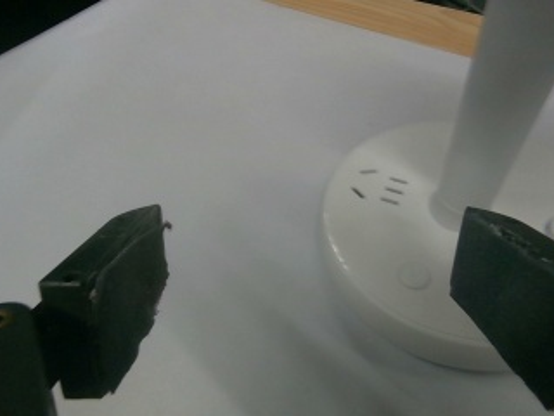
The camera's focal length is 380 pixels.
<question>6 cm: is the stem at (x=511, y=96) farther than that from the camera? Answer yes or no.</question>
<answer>yes</answer>
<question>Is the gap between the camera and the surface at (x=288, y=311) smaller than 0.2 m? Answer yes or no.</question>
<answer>yes</answer>
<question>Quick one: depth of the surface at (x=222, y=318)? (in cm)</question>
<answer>I'd estimate 17.4 cm.</answer>
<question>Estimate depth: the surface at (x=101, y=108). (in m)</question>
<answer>0.287 m, roughly.</answer>
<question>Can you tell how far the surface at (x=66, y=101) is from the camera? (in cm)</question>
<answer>Roughly 30.0 cm from the viewpoint.</answer>
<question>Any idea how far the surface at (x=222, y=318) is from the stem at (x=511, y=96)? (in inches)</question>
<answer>Close to 5.5 in.</answer>
